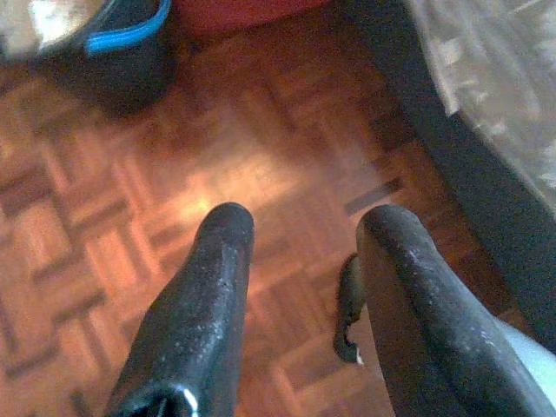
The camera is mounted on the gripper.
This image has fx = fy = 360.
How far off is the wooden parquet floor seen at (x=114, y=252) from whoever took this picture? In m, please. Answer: Estimated at 0.664 meters.
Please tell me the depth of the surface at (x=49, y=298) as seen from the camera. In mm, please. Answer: Close to 661 millimeters.
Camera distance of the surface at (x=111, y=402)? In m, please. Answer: 0.053 meters from the camera.
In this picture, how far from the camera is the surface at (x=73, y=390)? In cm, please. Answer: Maybe 64.1 centimeters.
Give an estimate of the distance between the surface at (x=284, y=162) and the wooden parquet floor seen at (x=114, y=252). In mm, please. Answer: Somewhere around 367 millimeters.
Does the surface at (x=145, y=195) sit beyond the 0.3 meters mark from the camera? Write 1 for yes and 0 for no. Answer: 1
